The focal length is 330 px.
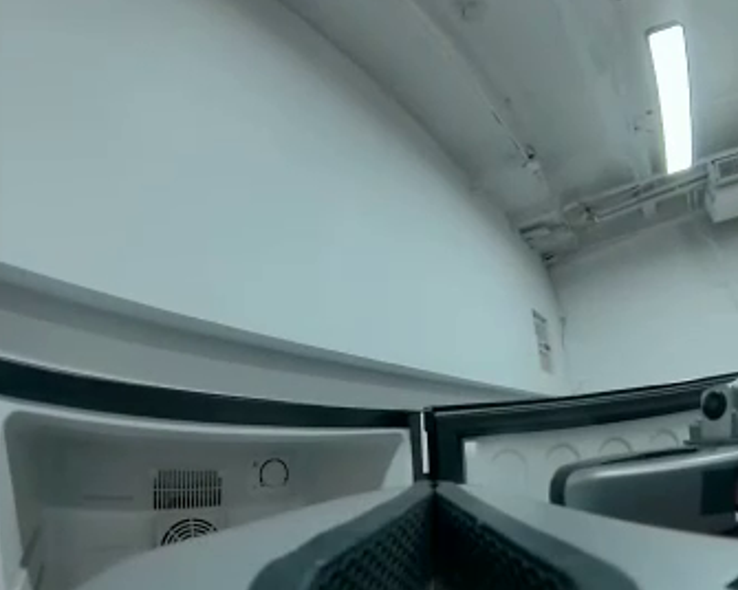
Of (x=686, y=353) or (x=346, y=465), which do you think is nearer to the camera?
(x=346, y=465)

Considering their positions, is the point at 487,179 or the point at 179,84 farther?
the point at 487,179

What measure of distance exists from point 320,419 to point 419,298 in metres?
1.24

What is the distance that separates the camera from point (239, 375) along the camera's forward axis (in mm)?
962

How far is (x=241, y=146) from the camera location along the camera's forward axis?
1058mm

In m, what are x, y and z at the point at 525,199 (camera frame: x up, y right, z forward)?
(0.845, 1.315, 2.596)

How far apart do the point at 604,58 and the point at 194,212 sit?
2.44 m

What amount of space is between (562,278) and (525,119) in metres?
1.80

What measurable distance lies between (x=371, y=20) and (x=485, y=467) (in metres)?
2.03

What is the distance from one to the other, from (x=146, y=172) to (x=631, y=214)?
3750mm

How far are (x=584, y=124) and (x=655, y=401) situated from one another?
2597 mm

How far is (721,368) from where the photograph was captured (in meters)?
1.81

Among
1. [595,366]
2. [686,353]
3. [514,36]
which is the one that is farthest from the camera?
[595,366]

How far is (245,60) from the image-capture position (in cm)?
115.4

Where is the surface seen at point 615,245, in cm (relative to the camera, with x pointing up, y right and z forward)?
(55.0, 249.2, 281.6)

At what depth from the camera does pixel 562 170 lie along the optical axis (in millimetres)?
2445

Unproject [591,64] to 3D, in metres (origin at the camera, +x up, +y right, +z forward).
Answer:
(1.546, 1.373, 1.631)

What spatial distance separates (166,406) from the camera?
0.22 metres

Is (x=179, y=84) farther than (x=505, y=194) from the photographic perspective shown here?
No

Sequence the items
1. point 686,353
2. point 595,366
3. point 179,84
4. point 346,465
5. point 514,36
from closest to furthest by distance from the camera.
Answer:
point 346,465
point 179,84
point 514,36
point 686,353
point 595,366

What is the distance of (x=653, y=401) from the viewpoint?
270mm

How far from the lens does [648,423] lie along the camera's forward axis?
0.881 ft

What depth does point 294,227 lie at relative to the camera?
3.702 feet
